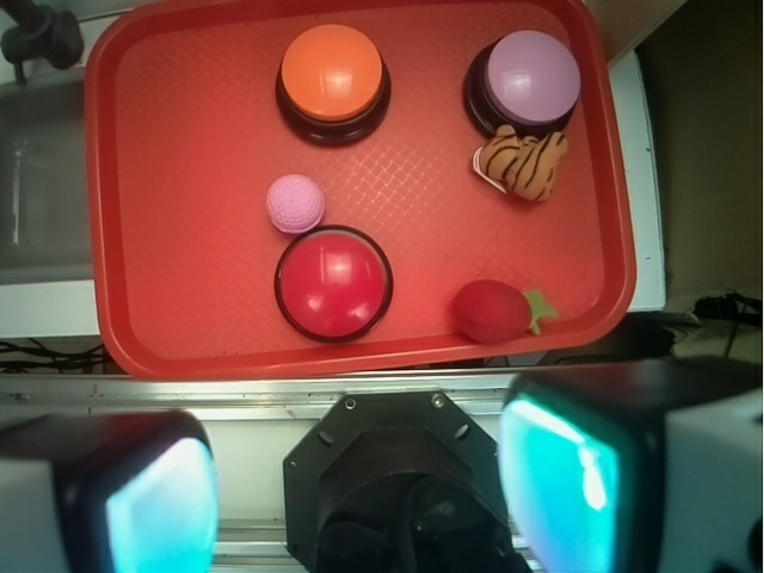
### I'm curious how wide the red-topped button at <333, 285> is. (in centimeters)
Approx. 8.5 cm

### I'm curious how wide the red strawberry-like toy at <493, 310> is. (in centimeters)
Approx. 4.3 cm

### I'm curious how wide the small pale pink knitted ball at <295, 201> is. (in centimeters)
Approx. 4.1 cm

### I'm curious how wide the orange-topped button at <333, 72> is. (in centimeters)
Approx. 7.4 cm

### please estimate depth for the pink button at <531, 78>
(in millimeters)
Approx. 280 mm

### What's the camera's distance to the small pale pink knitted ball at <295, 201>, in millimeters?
Approx. 275 mm

